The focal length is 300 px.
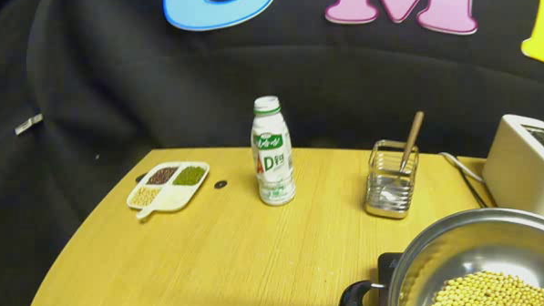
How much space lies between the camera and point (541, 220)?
8.22 inches

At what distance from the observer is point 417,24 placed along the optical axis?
556 mm

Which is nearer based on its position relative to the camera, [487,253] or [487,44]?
[487,253]

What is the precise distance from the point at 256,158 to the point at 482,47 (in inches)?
23.20

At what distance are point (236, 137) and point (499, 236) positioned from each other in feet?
2.173

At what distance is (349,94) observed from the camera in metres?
0.678

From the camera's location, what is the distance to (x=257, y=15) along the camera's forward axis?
2.060 feet

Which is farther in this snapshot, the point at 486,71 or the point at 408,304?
the point at 486,71

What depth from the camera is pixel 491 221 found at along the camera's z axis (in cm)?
23.0

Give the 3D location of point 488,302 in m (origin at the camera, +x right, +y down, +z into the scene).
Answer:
(0.212, 0.167, 0.195)

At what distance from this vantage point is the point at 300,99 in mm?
710

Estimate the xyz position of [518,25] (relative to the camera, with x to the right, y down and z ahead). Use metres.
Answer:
(0.541, -0.411, 0.464)

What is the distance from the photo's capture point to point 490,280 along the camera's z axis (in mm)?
217

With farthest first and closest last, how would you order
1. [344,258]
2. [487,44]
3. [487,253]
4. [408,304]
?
[487,44] > [344,258] > [487,253] > [408,304]

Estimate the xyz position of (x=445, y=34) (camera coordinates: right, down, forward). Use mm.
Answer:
(363, -340, 544)

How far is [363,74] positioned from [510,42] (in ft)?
1.283

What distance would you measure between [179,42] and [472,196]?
2.537 feet

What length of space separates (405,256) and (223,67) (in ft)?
2.110

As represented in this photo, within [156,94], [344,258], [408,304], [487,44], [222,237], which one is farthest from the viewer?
[156,94]

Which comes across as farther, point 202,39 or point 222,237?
point 202,39

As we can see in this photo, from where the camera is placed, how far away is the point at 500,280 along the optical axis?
212 millimetres

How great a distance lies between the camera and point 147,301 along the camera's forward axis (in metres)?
0.341

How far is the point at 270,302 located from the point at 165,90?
644mm
